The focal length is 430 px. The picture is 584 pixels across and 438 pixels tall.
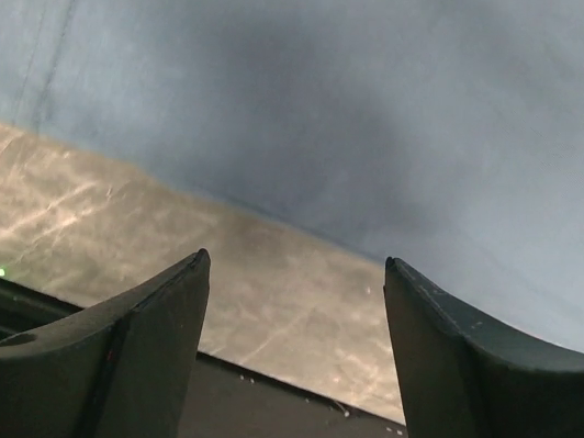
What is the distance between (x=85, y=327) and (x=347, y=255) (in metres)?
0.13

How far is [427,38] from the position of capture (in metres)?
0.14

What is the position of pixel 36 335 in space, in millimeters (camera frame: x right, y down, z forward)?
(-47, 21, 81)

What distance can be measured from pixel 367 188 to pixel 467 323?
0.09 meters

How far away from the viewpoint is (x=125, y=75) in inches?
5.48

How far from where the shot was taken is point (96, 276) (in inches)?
7.43

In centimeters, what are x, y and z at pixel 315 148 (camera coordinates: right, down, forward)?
(0.9, -2.6, 16.0)

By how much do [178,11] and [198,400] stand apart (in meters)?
0.20

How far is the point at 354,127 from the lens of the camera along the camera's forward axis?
156 millimetres

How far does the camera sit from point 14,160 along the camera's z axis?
15.4 centimetres

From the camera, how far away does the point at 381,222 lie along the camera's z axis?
18.4 centimetres

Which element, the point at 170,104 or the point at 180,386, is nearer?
the point at 180,386

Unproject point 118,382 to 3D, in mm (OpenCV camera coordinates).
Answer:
(-33, 31, 84)

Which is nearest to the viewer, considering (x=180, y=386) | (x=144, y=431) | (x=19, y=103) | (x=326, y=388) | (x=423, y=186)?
(x=144, y=431)

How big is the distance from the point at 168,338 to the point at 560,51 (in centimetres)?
15.8

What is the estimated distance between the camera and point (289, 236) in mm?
184

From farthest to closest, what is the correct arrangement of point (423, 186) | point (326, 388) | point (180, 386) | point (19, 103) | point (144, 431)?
point (326, 388)
point (423, 186)
point (19, 103)
point (180, 386)
point (144, 431)

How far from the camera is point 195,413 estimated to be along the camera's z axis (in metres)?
0.25

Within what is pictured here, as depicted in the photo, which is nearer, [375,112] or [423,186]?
[375,112]

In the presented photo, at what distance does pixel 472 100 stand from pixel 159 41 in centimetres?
10.9

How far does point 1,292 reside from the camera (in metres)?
0.19

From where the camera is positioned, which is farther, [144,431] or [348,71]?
[348,71]
